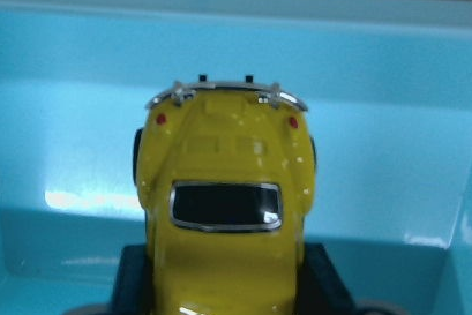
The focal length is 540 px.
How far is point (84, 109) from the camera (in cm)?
33.6
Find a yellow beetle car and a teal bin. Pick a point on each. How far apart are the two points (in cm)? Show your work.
Yellow beetle car: at (224, 151), depth ≈ 12.9 cm
Teal bin: at (1, 88), depth ≈ 33.6 cm
Gap in the image plane ≈ 12.4 cm
Depth gap = 33.6 - 12.9 = 20.7 cm
Distance = √(gap in the image plane² + depth gap²) = √(12.4² + 20.7²) = 24.1 cm
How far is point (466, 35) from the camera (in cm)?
20.2
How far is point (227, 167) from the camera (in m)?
0.127
